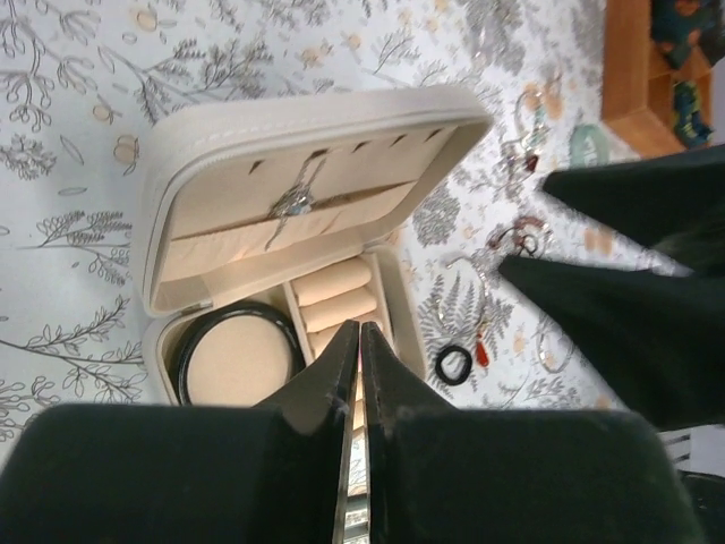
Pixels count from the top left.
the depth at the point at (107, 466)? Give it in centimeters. 3.2 centimeters, roughly.
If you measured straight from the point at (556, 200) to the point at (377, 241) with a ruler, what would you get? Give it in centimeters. That's roughly 11.0 centimeters.
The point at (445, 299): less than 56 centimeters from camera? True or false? true
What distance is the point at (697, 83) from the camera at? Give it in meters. Close to 0.675 meters.
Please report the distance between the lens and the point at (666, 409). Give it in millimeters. Estimated at 147 millimeters.
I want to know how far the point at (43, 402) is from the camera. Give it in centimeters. It's about 18.8 centimeters away.
